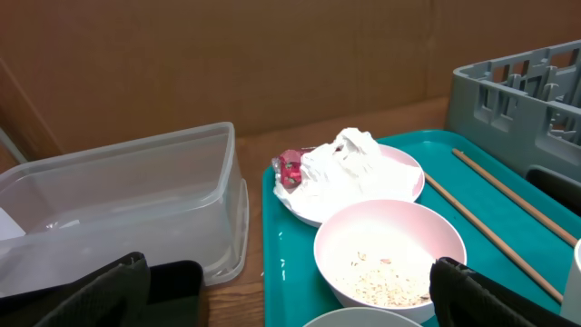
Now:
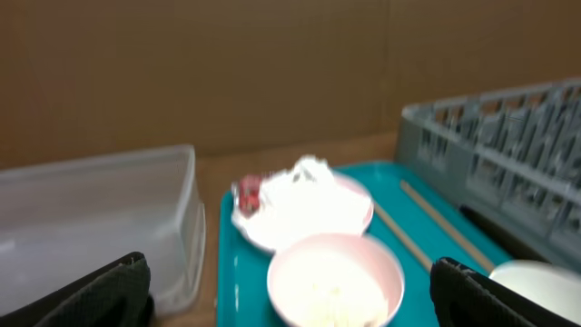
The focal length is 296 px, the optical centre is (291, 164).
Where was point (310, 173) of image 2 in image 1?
[353, 142]
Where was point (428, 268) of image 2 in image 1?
[491, 239]
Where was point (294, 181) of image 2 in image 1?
[336, 151]
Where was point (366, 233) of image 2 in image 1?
[417, 203]
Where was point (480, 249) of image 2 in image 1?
[556, 216]
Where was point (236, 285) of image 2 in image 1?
[282, 257]
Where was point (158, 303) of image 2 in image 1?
[206, 274]
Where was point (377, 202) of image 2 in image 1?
[428, 172]
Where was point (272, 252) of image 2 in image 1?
[318, 224]
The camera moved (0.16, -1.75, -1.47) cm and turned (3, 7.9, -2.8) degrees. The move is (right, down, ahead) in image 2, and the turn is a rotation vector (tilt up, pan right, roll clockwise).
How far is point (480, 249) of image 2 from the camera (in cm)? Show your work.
In image 1: (556, 216)
Lens distortion: small
Corrected for the turn = (556, 216) rotated by (-3, -7.9, 2.8) degrees = (490, 237)
Disparity in y = 237 − 249 = -12 px
Pixels from centre = 237 − 164 = 73 px
Depth = (focal length × move down − pixels from centre × move ahead) / disparity = (296 × (-1.75) − 73 × (-1.47)) / (-12) = (-518 − (-107.31)) / (-12) = -410.69 / (-12) = 34.2 cm
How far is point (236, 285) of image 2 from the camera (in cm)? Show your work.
In image 1: (282, 257)
Lens distortion: small
Corrected for the turn = (282, 257) rotated by (-3, -7.9, 2.8) degrees = (235, 274)
Disparity in y = 274 − 285 = -11 px
Pixels from centre = 274 − 164 = 110 px
Depth = (focal length × move down − pixels from centre × move ahead) / disparity = (296 × (-1.75) − 110 × (-1.47)) / (-11) = (-518 − (-161.7)) / (-11) = -356.3 / (-11) = 32.4 cm
